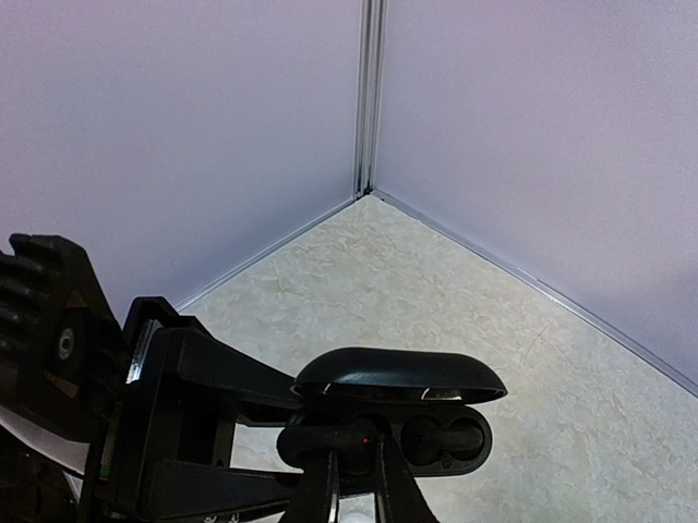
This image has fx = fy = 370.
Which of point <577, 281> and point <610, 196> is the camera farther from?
Point <577, 281>.
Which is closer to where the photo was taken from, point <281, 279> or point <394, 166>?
It's point <281, 279>.
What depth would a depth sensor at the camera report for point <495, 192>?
Close to 59.3cm.
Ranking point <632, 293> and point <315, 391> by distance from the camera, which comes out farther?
Looks like point <632, 293>.
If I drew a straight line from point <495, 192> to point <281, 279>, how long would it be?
I'd say 38.4cm.
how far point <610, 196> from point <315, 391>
Roughly 53.5cm in a straight line.
